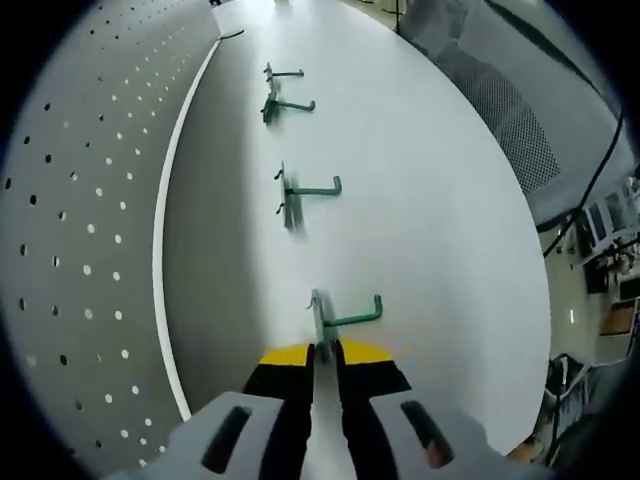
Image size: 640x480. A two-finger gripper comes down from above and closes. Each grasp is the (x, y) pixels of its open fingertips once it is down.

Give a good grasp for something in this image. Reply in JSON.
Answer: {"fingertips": [[257, 109], [290, 99]]}

